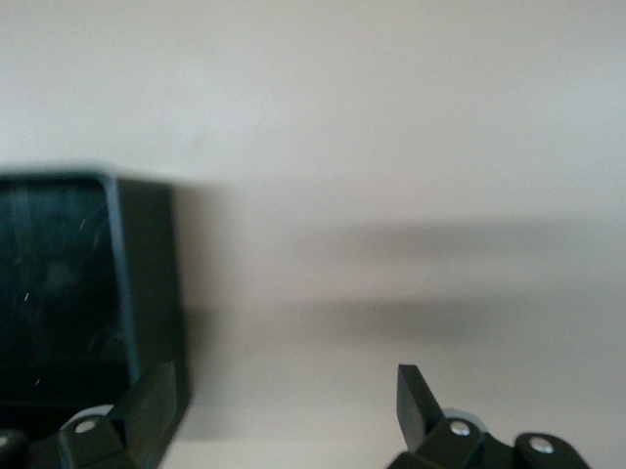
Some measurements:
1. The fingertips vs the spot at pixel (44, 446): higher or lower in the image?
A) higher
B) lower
A
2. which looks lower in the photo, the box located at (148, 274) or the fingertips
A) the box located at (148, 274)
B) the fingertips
B
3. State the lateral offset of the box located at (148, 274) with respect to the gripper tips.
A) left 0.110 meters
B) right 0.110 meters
A
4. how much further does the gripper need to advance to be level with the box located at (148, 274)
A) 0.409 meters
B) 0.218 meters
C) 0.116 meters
C
